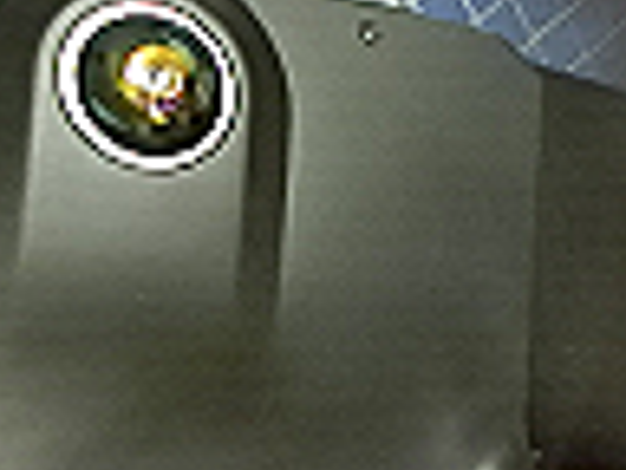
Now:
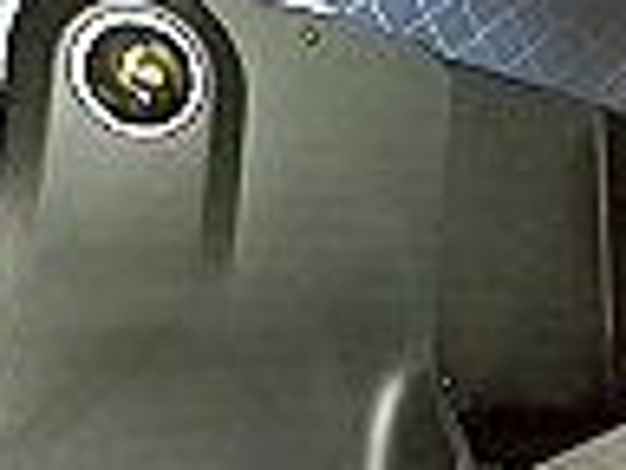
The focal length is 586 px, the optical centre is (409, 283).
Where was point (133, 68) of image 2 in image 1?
[142, 78]
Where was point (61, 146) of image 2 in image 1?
[47, 183]
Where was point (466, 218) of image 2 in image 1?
[551, 252]
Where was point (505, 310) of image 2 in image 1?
[600, 362]
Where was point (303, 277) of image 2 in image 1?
[365, 341]
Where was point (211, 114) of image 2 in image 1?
[246, 132]
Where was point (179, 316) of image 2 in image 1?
[207, 403]
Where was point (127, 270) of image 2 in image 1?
[137, 347]
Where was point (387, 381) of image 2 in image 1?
[473, 469]
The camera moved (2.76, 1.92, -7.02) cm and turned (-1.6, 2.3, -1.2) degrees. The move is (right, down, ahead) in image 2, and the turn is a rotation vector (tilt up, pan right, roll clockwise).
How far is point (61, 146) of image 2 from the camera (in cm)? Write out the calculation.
Match in image 1: (47, 183)
Lens distortion: small
Corrected for the turn = (47, 183) rotated by (1.6, -2.3, 1.2) degrees = (14, 155)
Parallax in x = 14 - 61 = -47 px
Pixels from centre = 14 - 409 = -395 px
Depth = (focal length * move right - pixels from centre * move ahead) / parallax = (586 * 2.76 - (-395) * (-7.02)) / (-47) = (1617.36 - 2772.9) / (-47) = -1155.54 / (-47) = 24.6 cm
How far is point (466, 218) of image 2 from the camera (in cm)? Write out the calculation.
Match in image 1: (551, 252)
Lens distortion: small
Corrected for the turn = (551, 252) rotated by (1.6, -2.3, 1.2) degrees = (527, 239)
Parallax in x = 527 - 466 = 61 px
Pixels from centre = 527 - 409 = 118 px
Depth = (focal length * move right - pixels from centre * move ahead) / parallax = (586 * 2.76 - 118 * (-7.02)) / 61 = (1617.36 - (-828.36)) / 61 = 2445.72 / 61 = 40.1 cm
